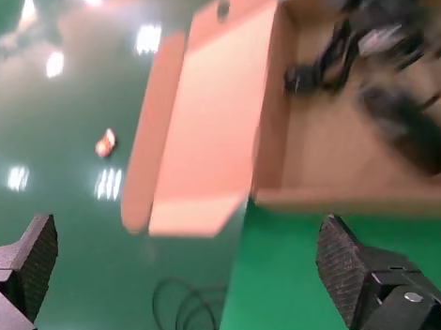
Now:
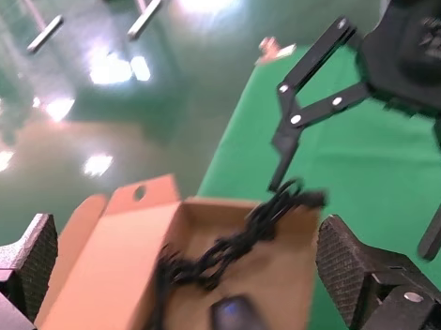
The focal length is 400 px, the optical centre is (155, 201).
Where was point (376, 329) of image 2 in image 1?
on the gripper
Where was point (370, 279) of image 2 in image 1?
on the gripper
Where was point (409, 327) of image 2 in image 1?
on the gripper
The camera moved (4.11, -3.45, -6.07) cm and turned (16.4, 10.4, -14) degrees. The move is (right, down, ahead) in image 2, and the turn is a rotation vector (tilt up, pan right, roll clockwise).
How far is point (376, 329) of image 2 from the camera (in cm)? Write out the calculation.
Same point in image 1: it moves with the camera, so can't triangulate
Estimated depth ≈ 9.3 cm
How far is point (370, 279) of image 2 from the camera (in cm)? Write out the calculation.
Same point in image 1: it moves with the camera, so can't triangulate
Estimated depth ≈ 11.8 cm
